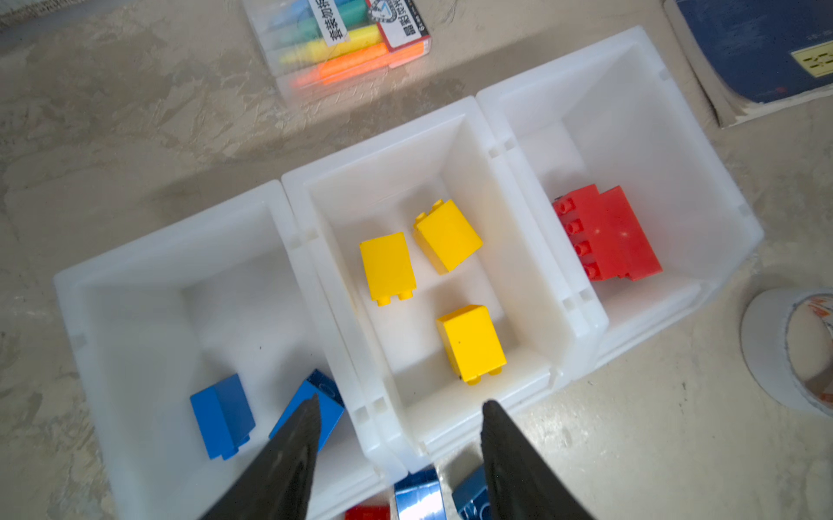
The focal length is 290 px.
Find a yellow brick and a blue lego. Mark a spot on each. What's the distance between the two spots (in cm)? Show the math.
Yellow brick: at (386, 258), depth ≈ 19.8 cm
Blue lego: at (221, 405), depth ≈ 18.4 cm
Offset in the image plane ≈ 13.4 cm
Depth offset = 19.8 − 18.4 = 1.4 cm
Distance = √(offset in the image plane² + depth offset²) = √(13.4² + 1.4²) = 13.5 cm
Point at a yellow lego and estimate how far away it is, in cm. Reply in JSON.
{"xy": [467, 329], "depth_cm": 19.6}
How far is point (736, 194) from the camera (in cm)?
17.3
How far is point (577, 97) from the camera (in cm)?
22.4
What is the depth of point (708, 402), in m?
0.23
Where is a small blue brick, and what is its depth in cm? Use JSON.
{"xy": [470, 497], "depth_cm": 19.5}
